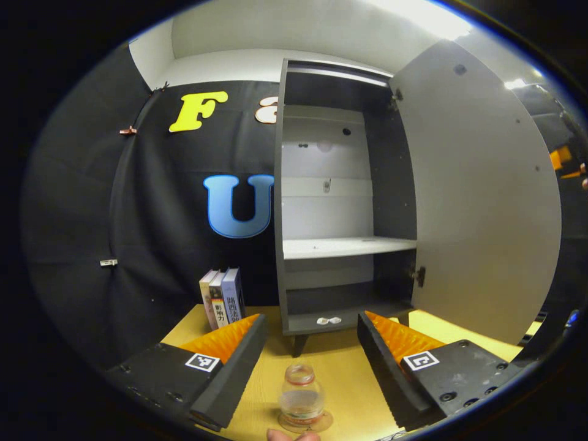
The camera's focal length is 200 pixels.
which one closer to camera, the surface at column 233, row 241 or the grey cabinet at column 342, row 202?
The grey cabinet at column 342, row 202 is in front.

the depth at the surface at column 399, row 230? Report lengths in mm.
That's 519 mm.

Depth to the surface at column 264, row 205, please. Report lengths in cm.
Estimated at 80.3 cm.

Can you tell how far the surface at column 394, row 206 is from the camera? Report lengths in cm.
The depth is 53.8 cm.

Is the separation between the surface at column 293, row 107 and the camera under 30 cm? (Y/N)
N

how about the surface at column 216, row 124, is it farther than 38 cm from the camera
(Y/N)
Y

